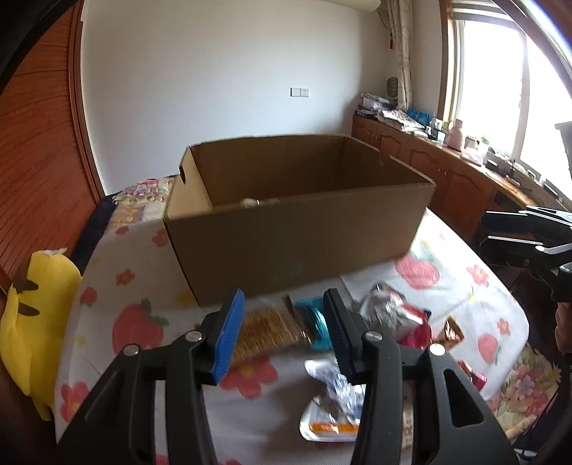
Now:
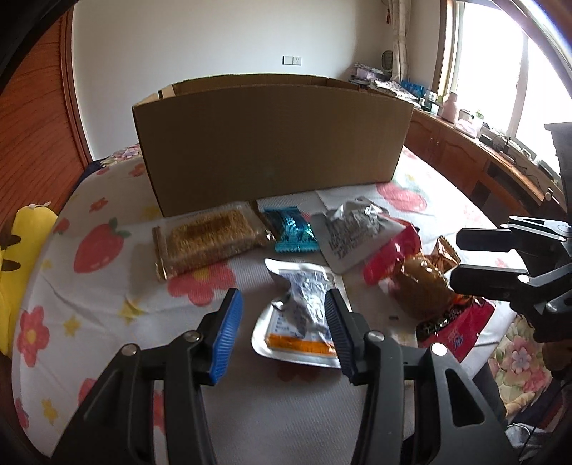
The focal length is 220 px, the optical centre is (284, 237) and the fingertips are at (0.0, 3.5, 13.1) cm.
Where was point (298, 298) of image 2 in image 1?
[333, 395]
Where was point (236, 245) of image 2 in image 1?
[278, 347]
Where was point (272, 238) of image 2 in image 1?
[308, 339]
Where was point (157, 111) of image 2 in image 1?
[193, 227]
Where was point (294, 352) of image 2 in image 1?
[330, 433]
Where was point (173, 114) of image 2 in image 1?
[211, 230]
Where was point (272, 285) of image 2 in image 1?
[311, 384]
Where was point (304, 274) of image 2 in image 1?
[335, 371]
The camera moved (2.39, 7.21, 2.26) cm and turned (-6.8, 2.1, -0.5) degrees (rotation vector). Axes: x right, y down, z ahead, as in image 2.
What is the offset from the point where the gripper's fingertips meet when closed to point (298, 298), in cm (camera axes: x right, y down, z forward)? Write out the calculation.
In image 1: (333, 395)
Lens distortion: too large to triangulate
Depth by eye ≈ 13.4 cm
Right of the camera = (x - centre x) * depth / focal length = (298 - 284) * 13.4 / 220 = 0.9 cm
Down from the camera = (y - centre y) * depth / focal length = (298 - 237) * 13.4 / 220 = 3.7 cm
From the fingertips = (right, down, depth) - fingertips = (0.9, 3.7, 13.4) - (0.0, 3.5, 13.1) = (0.9, 0.2, 0.3) cm
Would the fingertips close on that exact spot? yes
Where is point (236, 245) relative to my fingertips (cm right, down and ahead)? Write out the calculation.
In image 1: (278, 347)
Lens distortion: too large to triangulate
Depth by eye ≈ 17.1 cm
Right of the camera = (x - centre x) * depth / focal length = (236 - 284) * 17.1 / 220 = -3.7 cm
Down from the camera = (y - centre y) * depth / focal length = (245 - 237) * 17.1 / 220 = 0.6 cm
From the fingertips = (right, down, depth) - fingertips = (-3.7, 0.6, 17.1) - (0.0, 3.5, 13.1) = (-3.7, -2.9, 4.0) cm
Would the fingertips close on that exact spot? no
